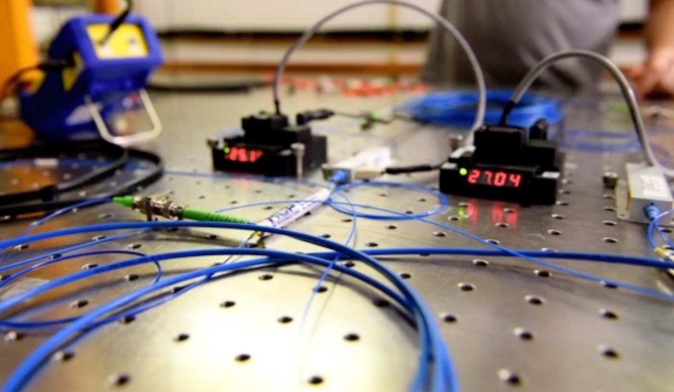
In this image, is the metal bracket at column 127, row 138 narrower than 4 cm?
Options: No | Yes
No
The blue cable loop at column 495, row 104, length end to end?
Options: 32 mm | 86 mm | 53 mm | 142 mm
142 mm
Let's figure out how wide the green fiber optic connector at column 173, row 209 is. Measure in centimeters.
0.8 cm
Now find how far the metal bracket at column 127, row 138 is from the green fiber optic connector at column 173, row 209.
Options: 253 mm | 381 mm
253 mm
